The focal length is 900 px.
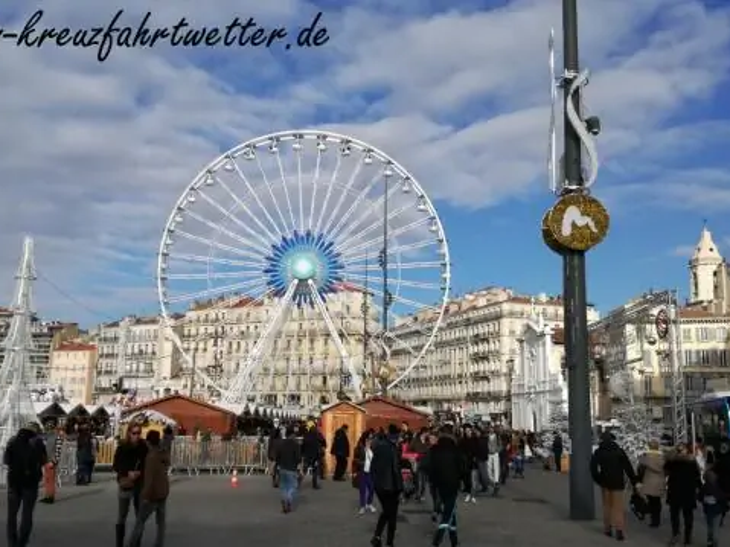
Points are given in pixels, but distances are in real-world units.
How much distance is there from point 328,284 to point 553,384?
3255 cm

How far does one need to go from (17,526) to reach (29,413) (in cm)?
1986

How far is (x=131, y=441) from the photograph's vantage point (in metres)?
11.8

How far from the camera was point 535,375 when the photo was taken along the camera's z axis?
258ft

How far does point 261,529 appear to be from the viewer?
13.6 m

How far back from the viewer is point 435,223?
145 feet

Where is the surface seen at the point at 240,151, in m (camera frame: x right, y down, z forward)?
(-6.18, -6.03, 44.10)

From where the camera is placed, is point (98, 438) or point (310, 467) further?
point (98, 438)

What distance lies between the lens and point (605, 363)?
4856 cm

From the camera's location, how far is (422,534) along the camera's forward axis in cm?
1376

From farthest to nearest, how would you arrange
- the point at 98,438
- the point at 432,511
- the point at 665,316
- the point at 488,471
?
the point at 665,316
the point at 98,438
the point at 488,471
the point at 432,511

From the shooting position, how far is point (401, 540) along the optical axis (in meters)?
13.0

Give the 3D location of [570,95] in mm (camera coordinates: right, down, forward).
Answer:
(3712, -3222, 16350)

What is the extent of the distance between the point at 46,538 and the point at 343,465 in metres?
14.3

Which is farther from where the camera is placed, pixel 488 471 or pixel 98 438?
pixel 98 438

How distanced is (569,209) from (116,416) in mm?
27612

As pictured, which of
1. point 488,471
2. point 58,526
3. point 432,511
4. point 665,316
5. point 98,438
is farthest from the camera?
point 665,316

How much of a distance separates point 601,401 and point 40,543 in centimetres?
5011

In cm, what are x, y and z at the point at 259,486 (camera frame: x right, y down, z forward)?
(-271, 549, 2297)

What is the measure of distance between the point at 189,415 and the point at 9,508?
21.4 m

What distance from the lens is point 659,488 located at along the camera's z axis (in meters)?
15.0

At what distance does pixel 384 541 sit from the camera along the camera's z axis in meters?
12.7

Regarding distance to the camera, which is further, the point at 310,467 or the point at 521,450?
the point at 521,450
